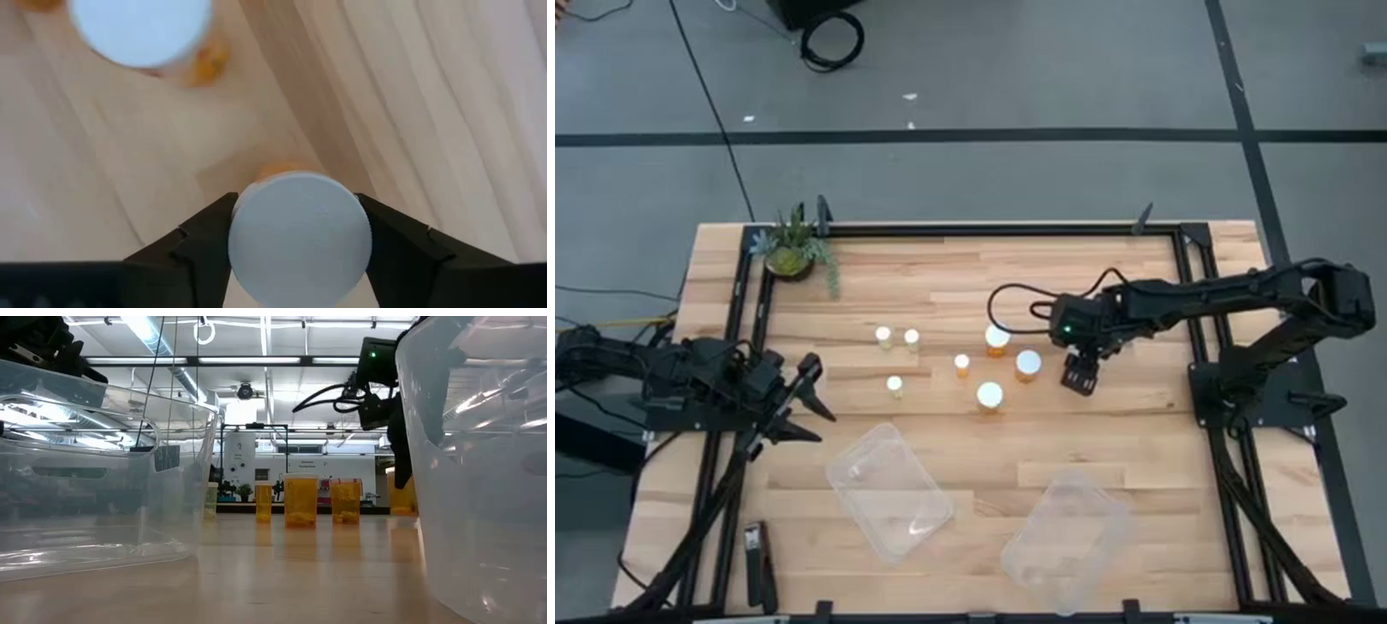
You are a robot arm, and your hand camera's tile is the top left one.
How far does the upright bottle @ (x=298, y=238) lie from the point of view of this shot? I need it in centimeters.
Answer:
~9.7 cm
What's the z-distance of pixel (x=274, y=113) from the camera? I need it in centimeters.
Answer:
~17.8 cm
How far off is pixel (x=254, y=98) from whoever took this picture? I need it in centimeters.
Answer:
~17.7 cm
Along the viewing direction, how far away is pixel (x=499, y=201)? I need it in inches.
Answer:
~7.4 in
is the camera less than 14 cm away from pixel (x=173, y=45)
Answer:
yes
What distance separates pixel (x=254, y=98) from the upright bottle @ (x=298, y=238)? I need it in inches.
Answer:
~4.1 in
